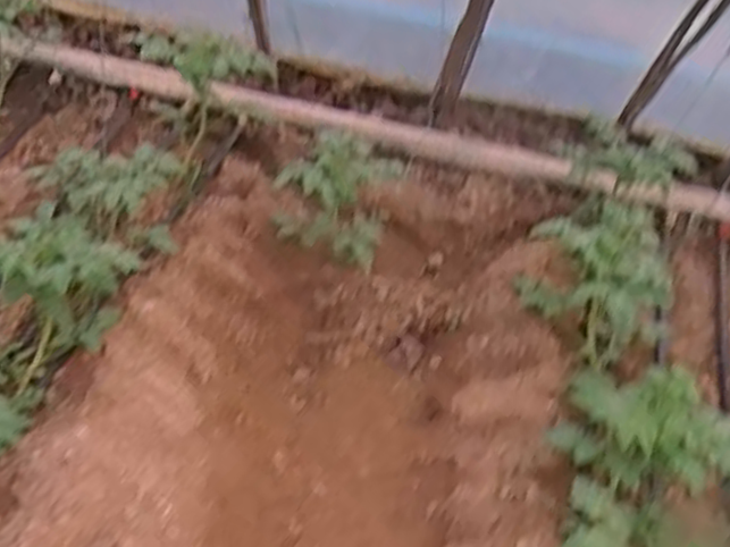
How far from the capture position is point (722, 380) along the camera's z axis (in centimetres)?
189.3

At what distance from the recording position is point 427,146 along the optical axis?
226.0 cm

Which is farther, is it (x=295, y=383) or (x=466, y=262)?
(x=466, y=262)

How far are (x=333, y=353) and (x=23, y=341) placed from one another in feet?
2.283

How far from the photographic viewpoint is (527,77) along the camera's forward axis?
236.6 centimetres

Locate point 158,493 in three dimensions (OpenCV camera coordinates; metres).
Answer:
(-0.400, 0.425, 1.541)

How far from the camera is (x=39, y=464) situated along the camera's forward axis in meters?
1.465

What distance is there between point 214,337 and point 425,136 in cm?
88.4

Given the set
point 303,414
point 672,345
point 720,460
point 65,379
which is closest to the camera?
point 720,460

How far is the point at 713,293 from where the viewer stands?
207.8cm

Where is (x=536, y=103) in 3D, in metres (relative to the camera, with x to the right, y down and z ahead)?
(0.522, -0.518, 2.474)

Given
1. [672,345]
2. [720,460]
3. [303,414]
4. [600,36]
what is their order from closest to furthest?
[720,460]
[303,414]
[672,345]
[600,36]

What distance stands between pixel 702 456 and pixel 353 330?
82.6cm

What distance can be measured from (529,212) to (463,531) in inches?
39.00

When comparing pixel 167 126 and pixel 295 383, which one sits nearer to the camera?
pixel 295 383

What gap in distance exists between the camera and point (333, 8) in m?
2.316

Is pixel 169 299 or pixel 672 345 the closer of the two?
pixel 169 299

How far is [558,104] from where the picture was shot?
245.2 centimetres

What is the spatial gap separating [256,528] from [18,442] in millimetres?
487

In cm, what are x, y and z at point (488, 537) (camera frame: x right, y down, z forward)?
(22.9, 48.9, 150.0)

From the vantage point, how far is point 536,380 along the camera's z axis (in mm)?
1738

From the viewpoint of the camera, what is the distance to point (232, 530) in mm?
1570

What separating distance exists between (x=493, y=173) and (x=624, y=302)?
28.06 inches
